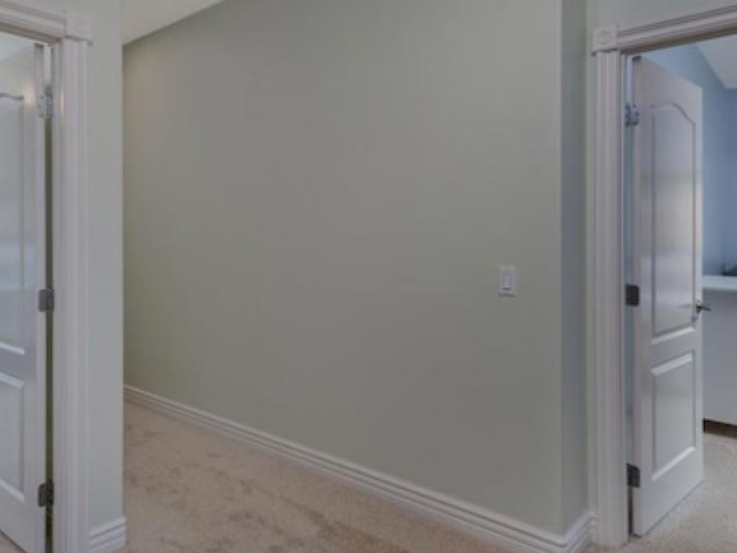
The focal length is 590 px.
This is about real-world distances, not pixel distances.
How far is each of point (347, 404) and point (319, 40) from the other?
1.81 meters

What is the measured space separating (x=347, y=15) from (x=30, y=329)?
6.39 feet

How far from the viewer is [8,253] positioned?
2316 millimetres

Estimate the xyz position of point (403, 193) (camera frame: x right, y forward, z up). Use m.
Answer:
(0.16, 2.61, 0.37)

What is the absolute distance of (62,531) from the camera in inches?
84.2

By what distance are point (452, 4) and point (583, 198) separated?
0.96 metres

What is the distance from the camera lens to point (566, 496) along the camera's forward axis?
2258 mm

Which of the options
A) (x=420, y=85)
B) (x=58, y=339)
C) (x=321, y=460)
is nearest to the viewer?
(x=58, y=339)

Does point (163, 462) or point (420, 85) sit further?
point (163, 462)

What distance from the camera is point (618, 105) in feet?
7.46

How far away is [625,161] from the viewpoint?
2.35m

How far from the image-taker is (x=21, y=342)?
2239mm

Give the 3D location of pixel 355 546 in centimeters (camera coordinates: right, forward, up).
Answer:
(-5, 236, -105)

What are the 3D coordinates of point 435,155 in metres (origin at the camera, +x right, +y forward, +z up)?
(0.28, 2.49, 0.51)

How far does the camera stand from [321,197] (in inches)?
116

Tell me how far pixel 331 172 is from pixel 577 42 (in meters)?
1.24

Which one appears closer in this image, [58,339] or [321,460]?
[58,339]

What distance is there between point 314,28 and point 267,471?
226 centimetres

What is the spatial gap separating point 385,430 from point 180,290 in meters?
1.75

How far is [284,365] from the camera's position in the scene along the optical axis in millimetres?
3184

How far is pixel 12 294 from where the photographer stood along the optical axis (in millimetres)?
2283

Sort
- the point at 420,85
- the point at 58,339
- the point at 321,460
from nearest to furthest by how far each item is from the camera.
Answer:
the point at 58,339
the point at 420,85
the point at 321,460
